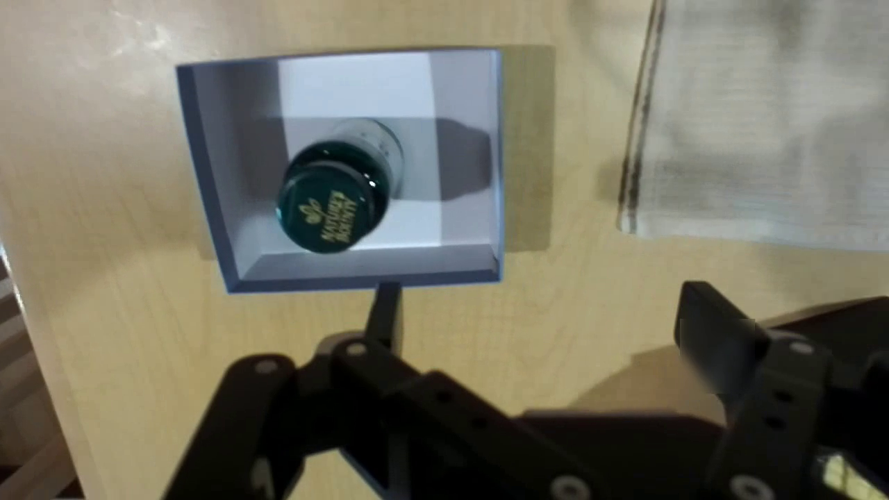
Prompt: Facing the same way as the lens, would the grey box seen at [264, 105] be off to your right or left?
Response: Left.

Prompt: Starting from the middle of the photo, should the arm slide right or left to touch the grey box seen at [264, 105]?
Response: Left.

